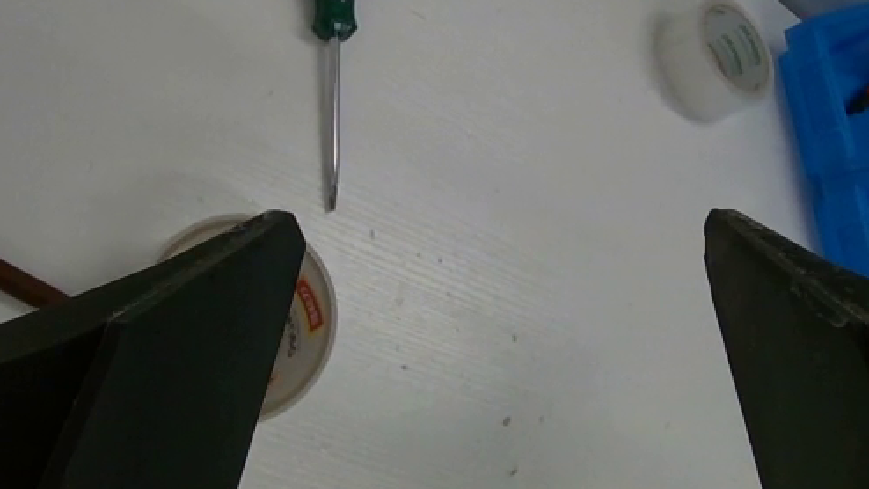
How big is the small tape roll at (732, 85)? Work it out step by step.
Physical span ≈ 8.9 cm
Opposite edges: (690, 11), (739, 110)
Apparent span = sqrt((739 - 690)^2 + (110 - 11)^2) = 110 px
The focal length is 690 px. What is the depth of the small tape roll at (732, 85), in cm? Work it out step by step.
Distance from the camera = focal length * physical span / apparent span = 690 * 8.9 / 110 = 55.8 cm
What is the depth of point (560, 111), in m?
0.48
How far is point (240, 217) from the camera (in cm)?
29.1
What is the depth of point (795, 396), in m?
0.10
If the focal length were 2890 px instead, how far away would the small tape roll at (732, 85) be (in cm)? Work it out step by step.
Distance from the camera = focal length * physical span / apparent span = 2890 * 8.9 / 110 = 233.8 cm
